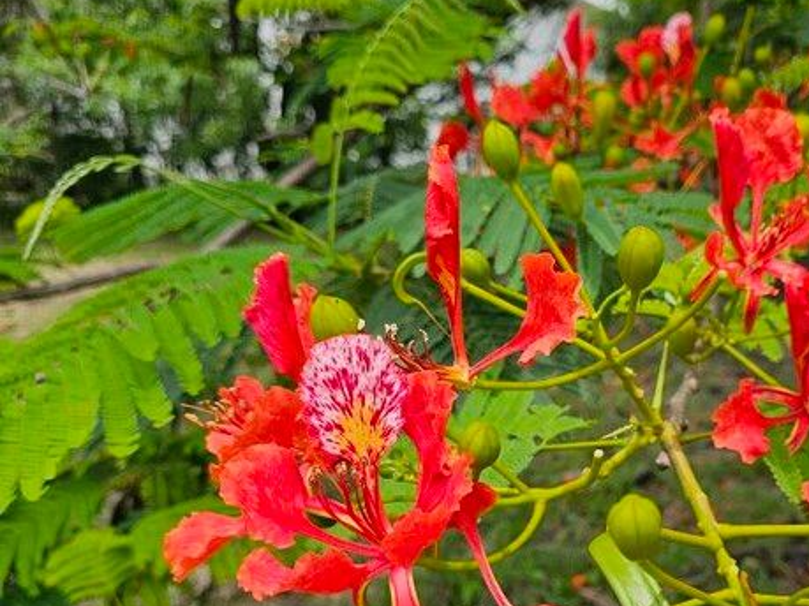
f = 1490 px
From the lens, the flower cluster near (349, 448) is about 45 cm away.
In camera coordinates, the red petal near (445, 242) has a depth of 48 cm.
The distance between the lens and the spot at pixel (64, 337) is 65 cm.
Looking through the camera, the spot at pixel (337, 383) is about 44 cm away.
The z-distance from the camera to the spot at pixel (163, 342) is 66 cm.
